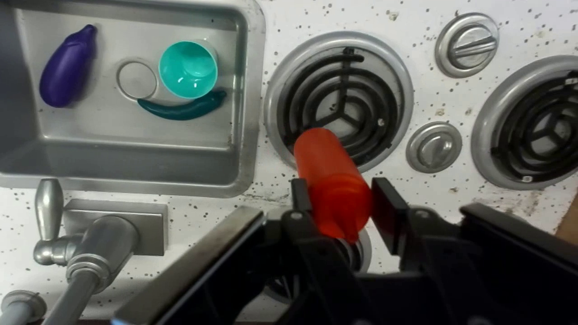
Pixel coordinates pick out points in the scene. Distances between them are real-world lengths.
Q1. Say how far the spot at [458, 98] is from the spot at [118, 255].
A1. 33.2 cm.

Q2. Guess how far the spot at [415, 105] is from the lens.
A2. 30.0 cm.

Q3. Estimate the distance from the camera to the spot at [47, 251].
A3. 28.6 cm.

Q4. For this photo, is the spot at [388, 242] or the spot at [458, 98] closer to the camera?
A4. The spot at [388, 242].

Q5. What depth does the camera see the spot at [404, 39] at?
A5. 27.6 cm.

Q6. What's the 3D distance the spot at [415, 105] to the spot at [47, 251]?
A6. 34.8 cm.

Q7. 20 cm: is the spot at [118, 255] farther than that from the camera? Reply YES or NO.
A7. YES.

